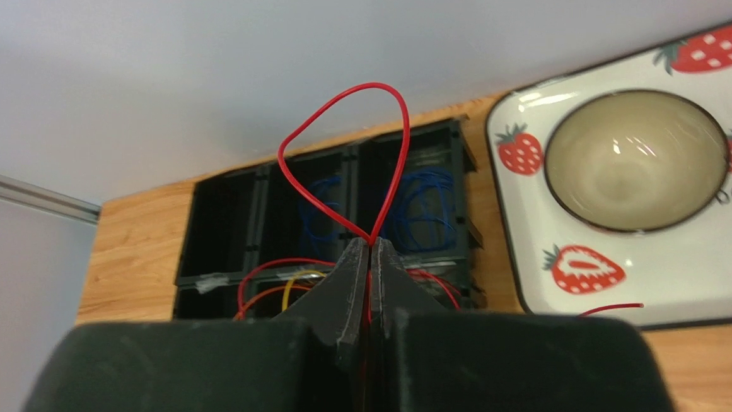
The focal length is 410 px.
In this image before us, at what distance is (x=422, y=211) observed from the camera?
46.6cm

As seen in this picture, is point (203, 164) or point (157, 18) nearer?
point (157, 18)

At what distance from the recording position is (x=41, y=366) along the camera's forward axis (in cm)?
69.0

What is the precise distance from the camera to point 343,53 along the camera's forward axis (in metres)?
0.41

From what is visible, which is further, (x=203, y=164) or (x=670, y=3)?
(x=203, y=164)

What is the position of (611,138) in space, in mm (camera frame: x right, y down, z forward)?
(225, -62, 367)

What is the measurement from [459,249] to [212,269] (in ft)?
1.13

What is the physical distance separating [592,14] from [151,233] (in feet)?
2.26

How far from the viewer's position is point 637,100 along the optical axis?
0.34 m

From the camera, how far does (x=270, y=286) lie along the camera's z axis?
17.45 inches

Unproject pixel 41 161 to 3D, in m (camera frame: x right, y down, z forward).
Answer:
(-0.498, -0.069, 0.621)

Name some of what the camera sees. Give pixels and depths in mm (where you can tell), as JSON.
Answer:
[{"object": "beige bowl", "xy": [633, 158], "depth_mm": 364}, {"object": "thin red cable", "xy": [368, 85]}]

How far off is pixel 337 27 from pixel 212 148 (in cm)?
30.0

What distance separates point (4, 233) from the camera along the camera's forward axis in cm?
67.8

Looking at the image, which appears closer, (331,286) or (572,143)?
(331,286)

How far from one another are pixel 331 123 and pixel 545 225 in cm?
29.0

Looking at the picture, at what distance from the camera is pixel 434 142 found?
0.47 m

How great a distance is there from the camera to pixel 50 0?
0.35 m
